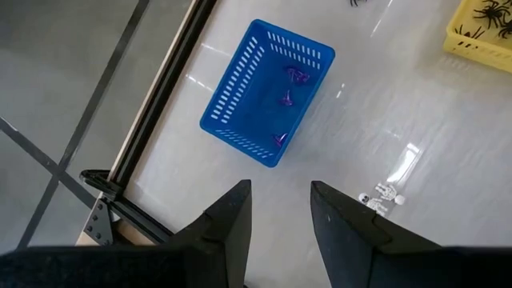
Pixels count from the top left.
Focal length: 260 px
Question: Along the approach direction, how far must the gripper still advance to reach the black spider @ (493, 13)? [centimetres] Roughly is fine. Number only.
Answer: 23

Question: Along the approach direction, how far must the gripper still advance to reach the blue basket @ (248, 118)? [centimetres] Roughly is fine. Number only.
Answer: 26

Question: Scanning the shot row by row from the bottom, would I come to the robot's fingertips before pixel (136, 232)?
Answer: No.

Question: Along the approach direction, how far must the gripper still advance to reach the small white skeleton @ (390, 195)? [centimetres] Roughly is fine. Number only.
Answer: 17

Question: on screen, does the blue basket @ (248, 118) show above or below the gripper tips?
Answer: Above.

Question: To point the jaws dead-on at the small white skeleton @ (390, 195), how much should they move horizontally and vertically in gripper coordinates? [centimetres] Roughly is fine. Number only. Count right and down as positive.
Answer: 15, 11

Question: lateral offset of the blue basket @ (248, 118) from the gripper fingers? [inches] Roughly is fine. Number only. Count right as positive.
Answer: -1

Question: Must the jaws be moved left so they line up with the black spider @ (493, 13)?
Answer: No.

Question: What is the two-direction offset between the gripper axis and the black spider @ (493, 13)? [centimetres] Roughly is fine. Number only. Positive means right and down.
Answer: 26, -10

